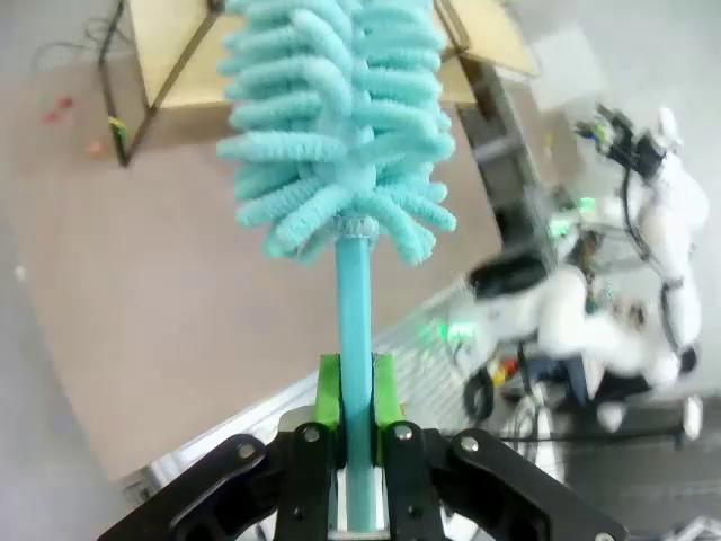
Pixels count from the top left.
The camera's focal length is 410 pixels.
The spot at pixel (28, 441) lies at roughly eight hundred ninety-nine millimetres from the camera.
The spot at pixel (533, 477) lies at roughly eighty-seven millimetres from the camera.
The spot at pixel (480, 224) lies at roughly one thousand one hundred seventy-five millimetres from the camera.
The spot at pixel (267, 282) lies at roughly six hundred sixty millimetres from the camera.
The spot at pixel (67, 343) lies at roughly four hundred thirty millimetres from the camera.
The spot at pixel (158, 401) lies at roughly five hundred two millimetres from the camera.
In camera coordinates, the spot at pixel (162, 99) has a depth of three hundred eighty-nine millimetres.
